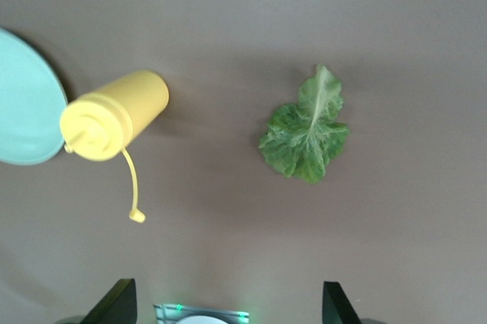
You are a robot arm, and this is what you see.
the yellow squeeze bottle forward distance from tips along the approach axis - 15 cm
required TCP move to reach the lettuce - 9 cm right, then 8 cm up, then 30 cm forward
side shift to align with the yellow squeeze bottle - 13 cm left
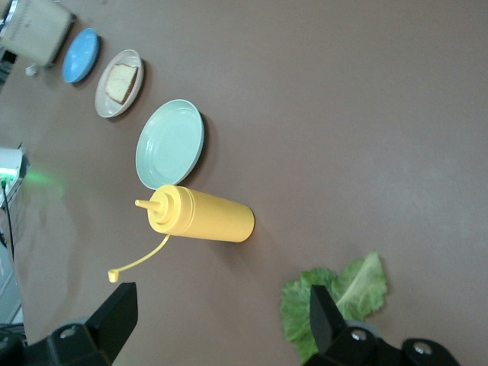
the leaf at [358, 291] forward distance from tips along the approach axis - 18 cm
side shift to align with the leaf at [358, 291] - 15 cm right
